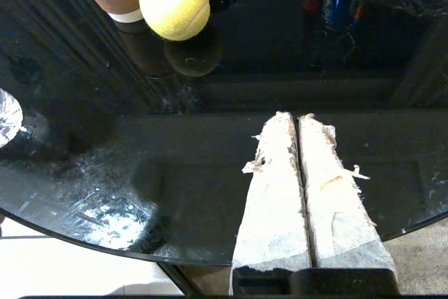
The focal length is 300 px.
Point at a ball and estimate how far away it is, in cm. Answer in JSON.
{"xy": [174, 4], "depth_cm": 27.1}
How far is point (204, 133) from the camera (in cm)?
27.2
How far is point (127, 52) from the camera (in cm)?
31.1
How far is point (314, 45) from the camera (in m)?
0.30
